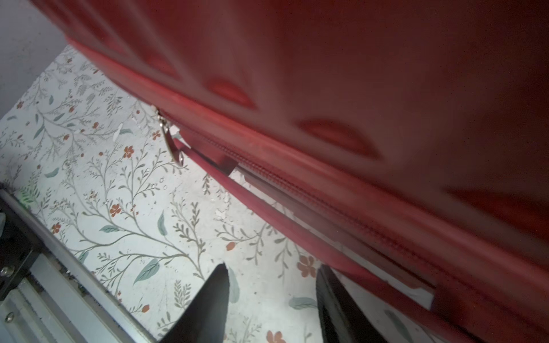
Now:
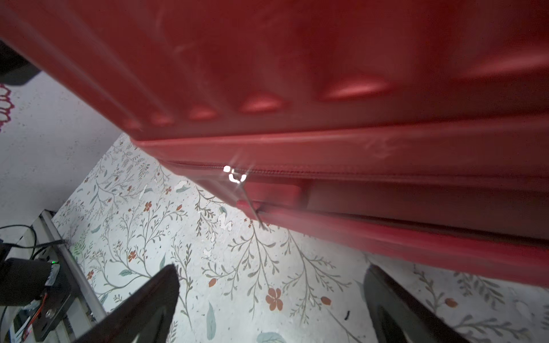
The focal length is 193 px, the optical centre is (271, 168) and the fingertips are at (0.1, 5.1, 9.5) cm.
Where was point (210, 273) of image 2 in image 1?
[226, 236]
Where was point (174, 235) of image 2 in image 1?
[173, 191]
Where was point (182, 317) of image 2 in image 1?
[195, 280]
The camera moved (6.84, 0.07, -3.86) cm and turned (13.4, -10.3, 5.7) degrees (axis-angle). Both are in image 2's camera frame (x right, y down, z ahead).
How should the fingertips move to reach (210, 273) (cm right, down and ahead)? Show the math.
In image 1: (226, 236)
Lens distortion: small
Without the rotation = (226, 236) rotated by (-13.4, 10.3, -5.7) degrees = (268, 293)
Disparity in x = 268 - 210 = 58 px
Pixels from centre = 268 - 271 = -3 px
Depth = (focal length * move right - pixels from centre * move ahead) / disparity = (193 * 6.84 - (-3) * (-3.86)) / 58 = (1320.12 - 11.58) / 58 = 1308.54 / 58 = 22.6 cm
Right of the camera: about -7.2 cm
Down from the camera: about 11.6 cm
From the fingertips = (right, down, depth) - fingertips = (-7.2, 11.6, 22.6) - (0.1, 5.1, 9.5) = (-7.3, 6.5, 13.1) cm
Is that point where the fingertips would close? no
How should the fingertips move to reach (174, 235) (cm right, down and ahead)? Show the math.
In image 1: (173, 191)
Lens distortion: small
Without the rotation = (173, 191) rotated by (-13.4, 10.3, -5.7) degrees = (214, 244)
Disparity in x = 214 - 174 = 40 px
Pixels from centre = 214 - 271 = -57 px
Depth = (focal length * move right - pixels from centre * move ahead) / disparity = (193 * 6.84 - (-57) * (-3.86)) / 40 = (1320.12 - 220.02) / 40 = 1100.1 / 40 = 27.5 cm
Right of the camera: about -13.8 cm
Down from the camera: about 9.0 cm
From the fingertips = (right, down, depth) - fingertips = (-13.8, 9.0, 27.5) - (0.1, 5.1, 9.5) = (-13.9, 3.9, 18.0) cm
Is that point where the fingertips would close? no
